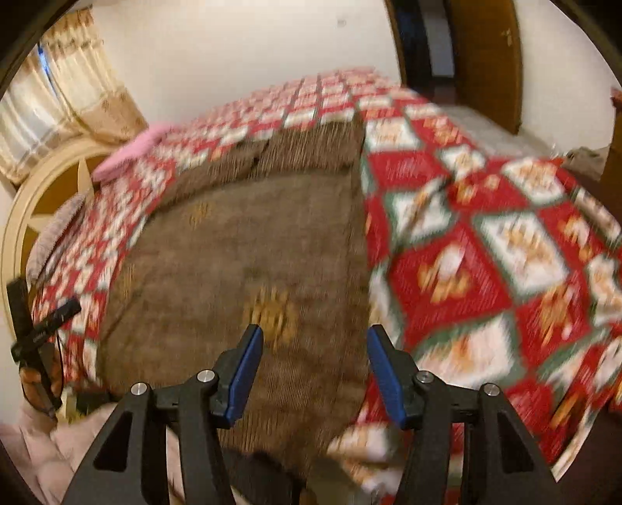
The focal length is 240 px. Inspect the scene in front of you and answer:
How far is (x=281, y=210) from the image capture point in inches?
11.12

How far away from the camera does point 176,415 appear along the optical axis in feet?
0.198

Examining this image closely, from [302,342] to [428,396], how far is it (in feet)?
0.450

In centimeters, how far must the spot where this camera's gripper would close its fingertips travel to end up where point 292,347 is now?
7.1

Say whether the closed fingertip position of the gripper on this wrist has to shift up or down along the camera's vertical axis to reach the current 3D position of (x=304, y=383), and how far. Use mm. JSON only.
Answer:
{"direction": "down", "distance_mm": 55}

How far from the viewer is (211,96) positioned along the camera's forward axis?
170.3cm

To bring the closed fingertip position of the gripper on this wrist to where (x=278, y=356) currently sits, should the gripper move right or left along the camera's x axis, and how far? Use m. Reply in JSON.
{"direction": "left", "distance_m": 0.031}

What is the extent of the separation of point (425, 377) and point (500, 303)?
0.111m

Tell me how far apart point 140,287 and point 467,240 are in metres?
0.409

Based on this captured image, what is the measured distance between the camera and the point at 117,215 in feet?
1.845

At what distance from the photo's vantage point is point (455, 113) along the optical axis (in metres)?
1.713

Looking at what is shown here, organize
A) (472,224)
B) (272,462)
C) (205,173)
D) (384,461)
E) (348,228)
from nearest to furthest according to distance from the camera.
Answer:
(384,461)
(272,462)
(472,224)
(348,228)
(205,173)

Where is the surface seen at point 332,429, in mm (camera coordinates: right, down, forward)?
(14, 118, 145)

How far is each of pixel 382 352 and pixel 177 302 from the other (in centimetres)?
24.8

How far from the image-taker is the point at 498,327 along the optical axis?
121 millimetres

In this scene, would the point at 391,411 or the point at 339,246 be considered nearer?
the point at 391,411

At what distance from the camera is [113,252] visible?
404 mm

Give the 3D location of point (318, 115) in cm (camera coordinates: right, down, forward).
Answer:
(1.1, -37.4, 50.0)

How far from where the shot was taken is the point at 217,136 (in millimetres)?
635

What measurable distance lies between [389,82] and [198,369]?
961 millimetres

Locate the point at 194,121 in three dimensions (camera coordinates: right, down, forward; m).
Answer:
(-0.775, -0.949, 1.198)

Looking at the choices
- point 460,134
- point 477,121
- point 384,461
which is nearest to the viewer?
point 384,461

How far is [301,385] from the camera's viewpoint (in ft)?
0.570

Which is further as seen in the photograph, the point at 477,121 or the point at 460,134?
the point at 477,121

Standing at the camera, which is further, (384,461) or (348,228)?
(348,228)

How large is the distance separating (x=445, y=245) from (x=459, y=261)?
0.023 metres

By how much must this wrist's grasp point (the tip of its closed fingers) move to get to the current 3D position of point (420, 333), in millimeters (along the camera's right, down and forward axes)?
(73, 9, 20)
